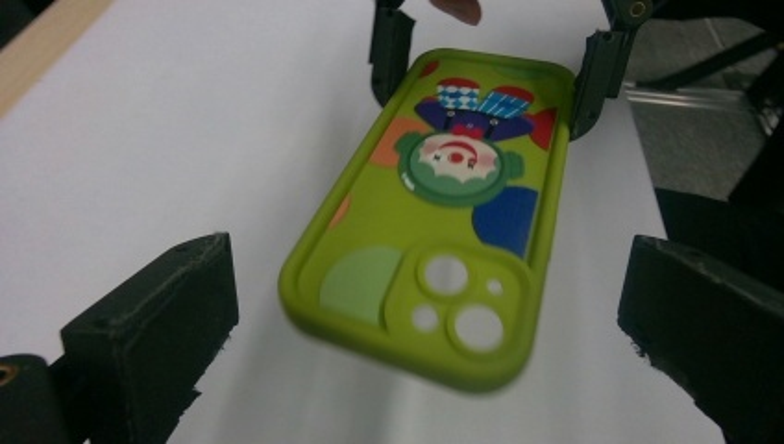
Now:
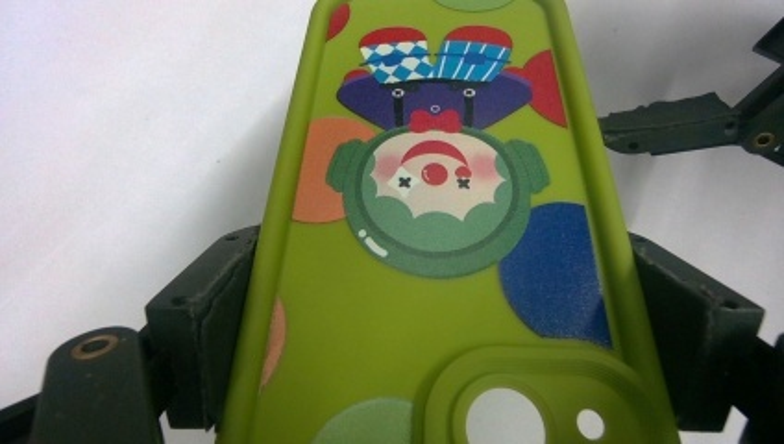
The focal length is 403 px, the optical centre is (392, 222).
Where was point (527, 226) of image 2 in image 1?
moved
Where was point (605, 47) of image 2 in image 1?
hidden
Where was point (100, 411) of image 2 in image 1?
on the gripper
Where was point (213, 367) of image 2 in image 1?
on the gripper
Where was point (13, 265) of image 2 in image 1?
out of view
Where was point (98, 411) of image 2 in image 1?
on the gripper
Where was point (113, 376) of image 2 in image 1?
on the gripper
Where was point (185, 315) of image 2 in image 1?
on the gripper
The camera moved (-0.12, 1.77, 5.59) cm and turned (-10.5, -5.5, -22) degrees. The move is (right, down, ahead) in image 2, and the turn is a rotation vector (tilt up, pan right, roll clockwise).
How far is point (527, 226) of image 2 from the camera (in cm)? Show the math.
Same point in image 1: it moved, so can't triangulate
Estimated depth ≈ 7.7 cm
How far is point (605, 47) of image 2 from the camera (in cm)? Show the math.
Same point in image 1: hidden, so can't triangulate
Estimated depth ≈ 23.0 cm
